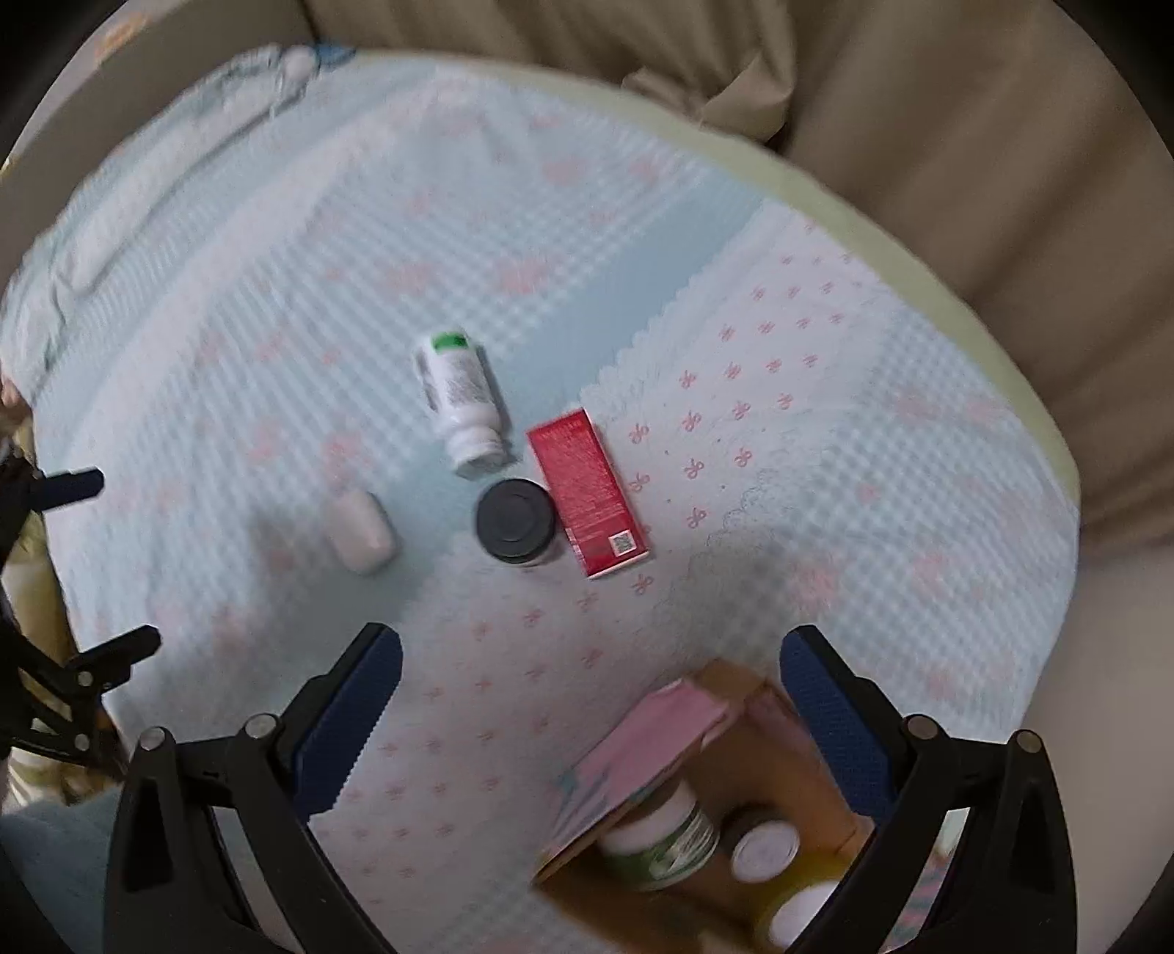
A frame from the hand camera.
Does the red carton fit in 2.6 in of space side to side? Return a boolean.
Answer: true
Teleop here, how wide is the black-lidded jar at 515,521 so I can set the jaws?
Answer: I'd say 2.0 in.
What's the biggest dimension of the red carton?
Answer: Somewhere around 4.0 in.
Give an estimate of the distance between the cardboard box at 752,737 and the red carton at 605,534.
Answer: Somewhere around 7.0 in.
